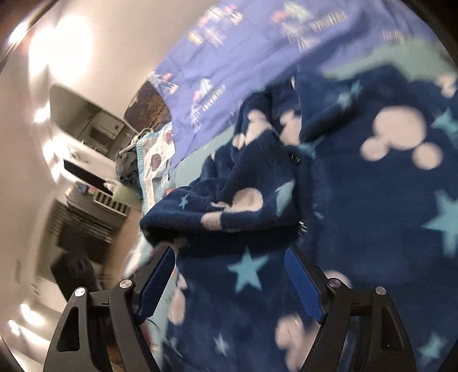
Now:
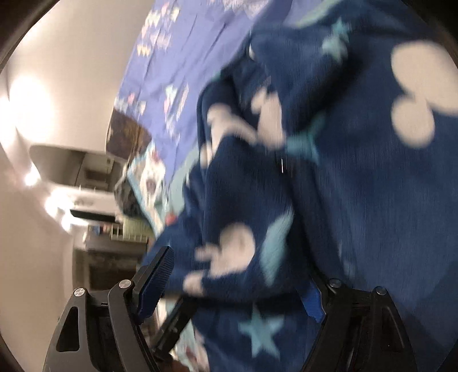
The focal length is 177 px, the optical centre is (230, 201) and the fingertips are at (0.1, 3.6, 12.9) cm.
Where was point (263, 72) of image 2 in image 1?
[296, 99]
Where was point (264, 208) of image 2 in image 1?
[277, 178]
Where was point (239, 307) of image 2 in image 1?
[232, 251]
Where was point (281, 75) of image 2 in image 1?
[308, 106]
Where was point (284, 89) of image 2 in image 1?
[306, 116]
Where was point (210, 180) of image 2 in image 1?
[243, 156]
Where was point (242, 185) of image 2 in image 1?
[264, 164]
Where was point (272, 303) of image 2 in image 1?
[263, 244]
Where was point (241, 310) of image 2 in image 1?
[231, 254]
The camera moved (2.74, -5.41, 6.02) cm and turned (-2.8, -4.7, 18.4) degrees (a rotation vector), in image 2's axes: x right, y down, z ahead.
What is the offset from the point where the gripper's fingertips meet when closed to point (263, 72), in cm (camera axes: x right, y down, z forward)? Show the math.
Same point in image 1: (296, 99)
Lens distortion: large, but it mostly cancels out here
Corrected for the turn = (296, 99) rotated by (2.8, 4.7, -18.4) degrees = (276, 65)
Shift in x = 276 − 263 = 13 px
Pixels from centre = 276 − 230 = 46 px
Depth = (focal length × move right − pixels from centre × move ahead) ÷ shift = (177 × 2.74 − 46 × 6.02) ÷ 13 = (484.98 − 276.92) ÷ 13 = 208.06 ÷ 13 = 16.0 cm
Right of the camera ≈ 3.7 cm
Down from the camera ≈ -14.7 cm
From the fingertips = (right, down, depth) − fingertips = (3.7, -14.7, 16.0) − (0.1, 3.6, 12.9) = (3.6, -18.3, 3.1) cm
Between the fingers? no
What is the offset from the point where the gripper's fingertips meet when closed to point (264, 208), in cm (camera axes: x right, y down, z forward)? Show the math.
Same point in image 1: (277, 178)
Lens distortion: small
Corrected for the turn = (277, 178) rotated by (2.8, 4.7, -18.4) degrees = (282, 152)
Shift in y = 152 − 208 = -56 px
Pixels from centre = 152 − 201 = -49 px
Depth = (focal length × move down − pixels from centre × move ahead) ÷ shift = (177 × (-5.41) − (-49) × 6.02) ÷ (-56) = (-957.57 − (-294.98)) ÷ (-56) = -662.59 ÷ (-56) = 11.8 cm
Right of the camera = (x − centre x) × depth ÷ focal length = (264 − 230) × 11.8 ÷ 177 = 2.3 cm
Down from the camera = (y − centre y) × depth ÷ focal length = (208 − 201) × 11.8 ÷ 177 = 0.5 cm
From the fingertips = (right, down, depth) − fingertips = (2.3, 0.5, 11.8) − (0.1, 3.6, 12.9) = (2.2, -3.1, -1.1) cm
Between the fingers? no
